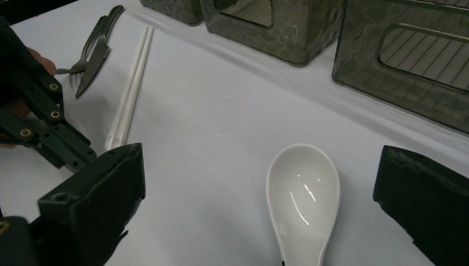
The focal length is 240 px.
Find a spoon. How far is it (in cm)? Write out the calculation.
Pixel: (304, 200)
Edges: (268, 205), (339, 205)
Size in the image = 339 - 268 = 71 px
Real size: about 4.0 cm
Depth = focal length * real size / size in the image = 240 * 4.0 / 71 = 13.5 cm
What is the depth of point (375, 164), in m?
0.16
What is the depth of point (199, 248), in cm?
14.2
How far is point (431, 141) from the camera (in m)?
0.16
